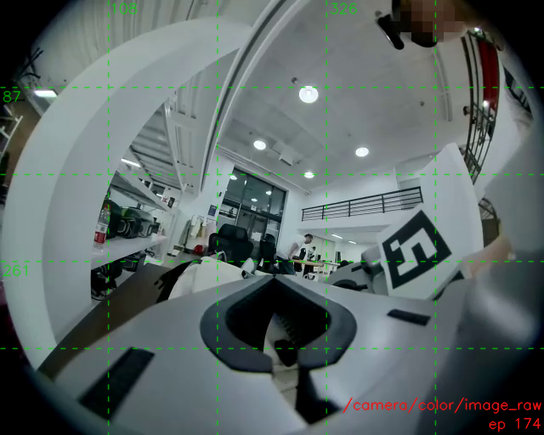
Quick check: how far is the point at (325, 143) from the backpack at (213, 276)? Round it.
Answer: 6.4 metres
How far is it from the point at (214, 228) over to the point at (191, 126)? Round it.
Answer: 4.1 metres
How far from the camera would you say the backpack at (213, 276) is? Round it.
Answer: 0.2 metres
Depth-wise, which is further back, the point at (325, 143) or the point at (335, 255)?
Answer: the point at (335, 255)
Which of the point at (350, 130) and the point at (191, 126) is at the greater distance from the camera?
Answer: the point at (350, 130)
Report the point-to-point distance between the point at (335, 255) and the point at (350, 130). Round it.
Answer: 7.6 metres
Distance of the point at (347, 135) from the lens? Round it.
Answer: 4.4 metres
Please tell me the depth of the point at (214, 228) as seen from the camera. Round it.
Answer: 4.9 metres
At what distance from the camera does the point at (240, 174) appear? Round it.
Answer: 6.4 metres
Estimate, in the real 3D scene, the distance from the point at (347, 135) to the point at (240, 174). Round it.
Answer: 5.3 metres
